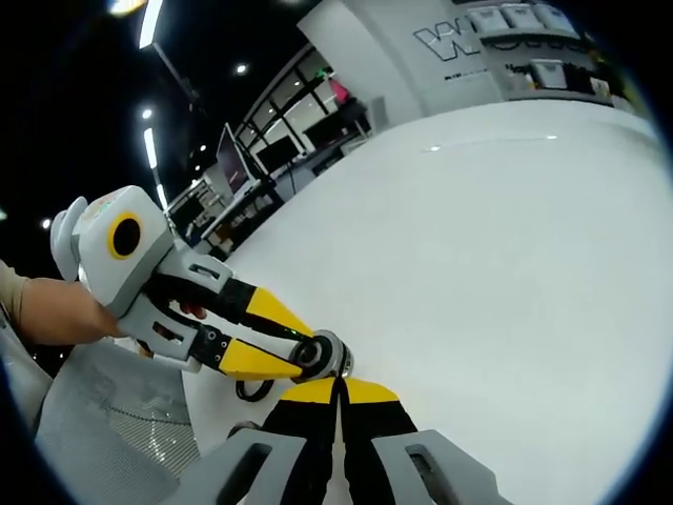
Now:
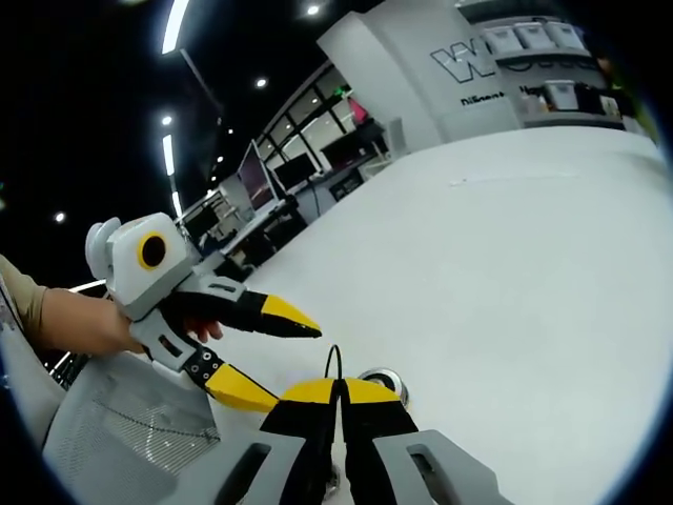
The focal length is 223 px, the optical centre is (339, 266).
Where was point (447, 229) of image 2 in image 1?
[419, 192]
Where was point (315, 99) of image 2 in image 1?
[298, 82]
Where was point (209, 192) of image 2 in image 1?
[194, 181]
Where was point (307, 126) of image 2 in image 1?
[290, 110]
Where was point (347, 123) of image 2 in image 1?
[330, 104]
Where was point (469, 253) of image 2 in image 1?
[441, 212]
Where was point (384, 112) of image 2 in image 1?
[366, 90]
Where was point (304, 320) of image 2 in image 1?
moved
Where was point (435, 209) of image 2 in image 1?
[409, 175]
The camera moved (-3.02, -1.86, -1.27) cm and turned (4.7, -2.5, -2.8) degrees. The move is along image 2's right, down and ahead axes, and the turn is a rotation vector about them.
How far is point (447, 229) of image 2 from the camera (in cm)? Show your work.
Same point in image 1: (419, 192)
Lens distortion: too large to triangulate
Depth ≈ 28.6 cm
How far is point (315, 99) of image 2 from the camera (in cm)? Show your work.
Same point in image 1: (298, 82)
Lens distortion: too large to triangulate
Depth ≈ 290.8 cm
